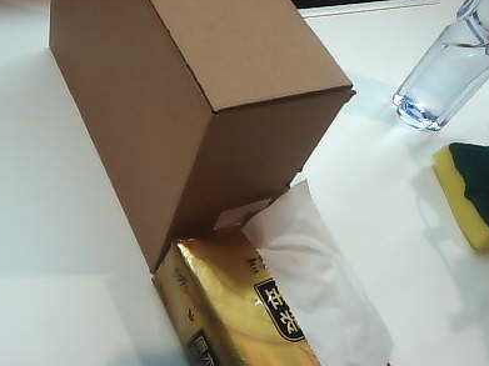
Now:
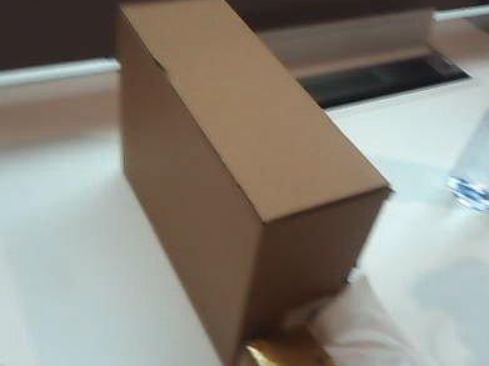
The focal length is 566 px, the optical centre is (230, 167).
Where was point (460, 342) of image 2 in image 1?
[386, 255]
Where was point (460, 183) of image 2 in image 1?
[405, 100]
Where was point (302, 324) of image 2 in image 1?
[236, 225]
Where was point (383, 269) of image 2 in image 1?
[320, 178]
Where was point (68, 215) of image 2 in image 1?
out of view
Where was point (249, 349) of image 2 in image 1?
[178, 246]
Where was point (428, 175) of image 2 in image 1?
[374, 90]
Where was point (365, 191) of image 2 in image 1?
[327, 89]
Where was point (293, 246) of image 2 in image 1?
[238, 140]
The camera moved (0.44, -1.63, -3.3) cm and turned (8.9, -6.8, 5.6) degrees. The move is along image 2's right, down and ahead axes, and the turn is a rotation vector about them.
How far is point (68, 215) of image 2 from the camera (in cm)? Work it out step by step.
In image 1: out of view, so can't triangulate
Depth by eye ≈ 51.2 cm
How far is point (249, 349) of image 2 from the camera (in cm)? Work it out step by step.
In image 1: (178, 246)
Lens distortion: small
Corrected for the turn = (178, 246) rotated by (-8.9, 6.8, -5.6) degrees = (257, 340)
Parallax in y = 340 - 349 = -9 px, too small to triangulate
Depth by eye ≈ 38.2 cm
